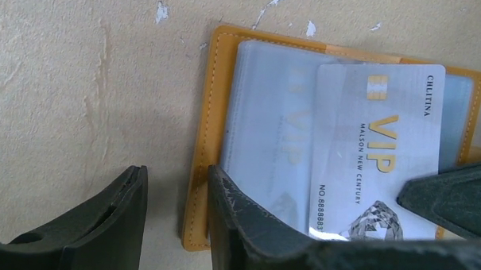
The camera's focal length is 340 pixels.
- What's the fingertip-to-target distance if the target is the card holder at pixel x=466, y=80? No need to be exact.
- About 16 cm
